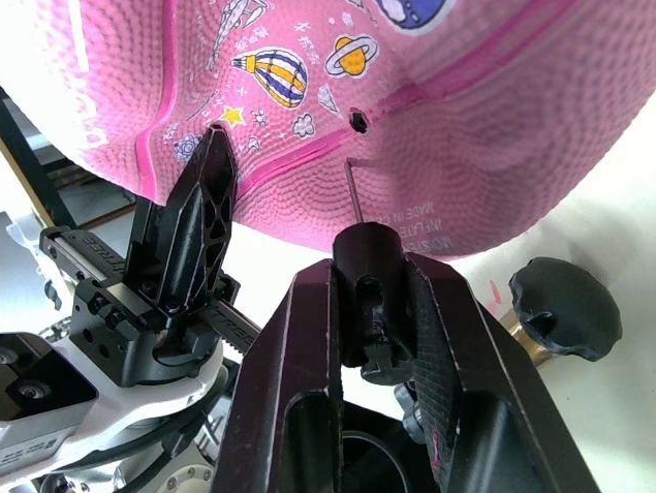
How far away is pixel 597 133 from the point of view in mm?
69

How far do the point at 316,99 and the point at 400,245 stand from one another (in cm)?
5.1

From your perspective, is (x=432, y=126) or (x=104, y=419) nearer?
(x=432, y=126)

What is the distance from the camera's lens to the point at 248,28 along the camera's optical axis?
4.14 inches

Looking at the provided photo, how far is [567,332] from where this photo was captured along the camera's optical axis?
0.509ft

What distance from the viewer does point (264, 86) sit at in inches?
4.76

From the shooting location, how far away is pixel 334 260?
0.095m

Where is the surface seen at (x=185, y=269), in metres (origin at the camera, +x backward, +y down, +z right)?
(-0.151, 0.008, -0.053)

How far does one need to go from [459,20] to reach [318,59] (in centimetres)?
5.3

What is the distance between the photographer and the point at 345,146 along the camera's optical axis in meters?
0.121

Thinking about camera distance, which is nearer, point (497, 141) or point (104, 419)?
point (497, 141)

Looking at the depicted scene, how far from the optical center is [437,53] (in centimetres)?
6.6

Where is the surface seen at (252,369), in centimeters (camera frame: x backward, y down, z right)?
(-6.4, 2.0, -1.2)

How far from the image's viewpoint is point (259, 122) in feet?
0.436

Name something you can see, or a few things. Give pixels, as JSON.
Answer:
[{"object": "needle", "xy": [352, 191]}]

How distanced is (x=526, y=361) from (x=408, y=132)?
0.062 m

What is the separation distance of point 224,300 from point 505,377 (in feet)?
0.464
